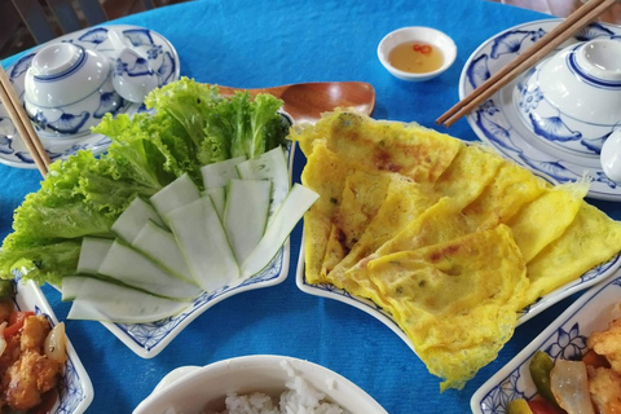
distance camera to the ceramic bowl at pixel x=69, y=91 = 702 mm
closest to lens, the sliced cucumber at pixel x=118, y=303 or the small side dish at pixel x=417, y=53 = the sliced cucumber
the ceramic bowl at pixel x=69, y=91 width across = 99 mm
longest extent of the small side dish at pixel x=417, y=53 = 80 mm
